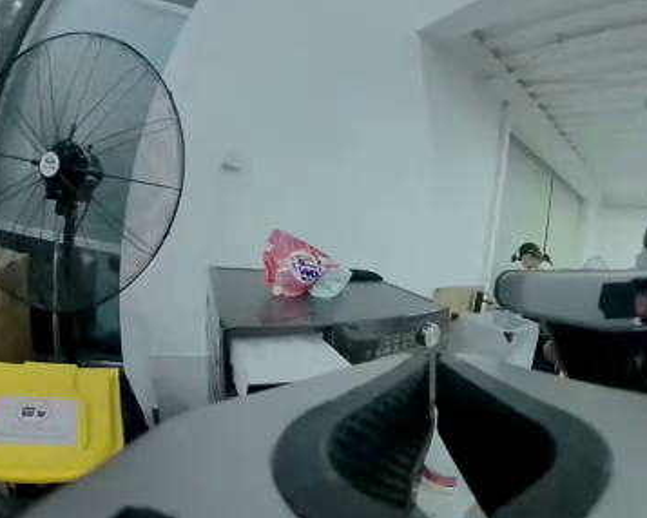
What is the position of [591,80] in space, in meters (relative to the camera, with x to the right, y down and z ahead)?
(2.089, -1.474, 1.192)

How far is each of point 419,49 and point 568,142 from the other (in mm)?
2521

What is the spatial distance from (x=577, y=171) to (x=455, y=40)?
285.8 centimetres

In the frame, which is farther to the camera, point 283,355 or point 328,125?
point 328,125

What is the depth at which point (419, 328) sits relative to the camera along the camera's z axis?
27.35 inches

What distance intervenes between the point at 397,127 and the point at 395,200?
44.0 centimetres

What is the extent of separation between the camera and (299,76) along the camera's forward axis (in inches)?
46.65

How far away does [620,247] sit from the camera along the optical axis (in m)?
2.71

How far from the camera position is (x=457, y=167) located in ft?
5.64

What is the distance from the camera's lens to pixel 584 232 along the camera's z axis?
3161 millimetres

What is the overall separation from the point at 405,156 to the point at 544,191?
2.51 meters

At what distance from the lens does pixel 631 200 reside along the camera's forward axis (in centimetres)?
245.3

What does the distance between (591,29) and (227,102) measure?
2.28m

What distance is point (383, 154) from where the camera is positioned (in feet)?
4.76

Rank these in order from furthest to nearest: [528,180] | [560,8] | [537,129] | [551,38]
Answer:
[528,180] → [537,129] → [551,38] → [560,8]

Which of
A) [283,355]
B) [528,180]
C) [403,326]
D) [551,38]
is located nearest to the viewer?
[283,355]

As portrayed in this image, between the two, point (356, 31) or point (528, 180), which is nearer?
point (356, 31)

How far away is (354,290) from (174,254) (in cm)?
76.8

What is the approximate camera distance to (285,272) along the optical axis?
75.7 cm

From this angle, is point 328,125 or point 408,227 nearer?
point 328,125

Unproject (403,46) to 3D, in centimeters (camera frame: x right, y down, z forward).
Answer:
(39.8, -131.5, 133.6)

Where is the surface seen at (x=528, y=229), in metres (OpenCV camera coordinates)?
(2.284, -0.289, 2.485)

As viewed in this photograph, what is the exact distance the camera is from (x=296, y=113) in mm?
1225
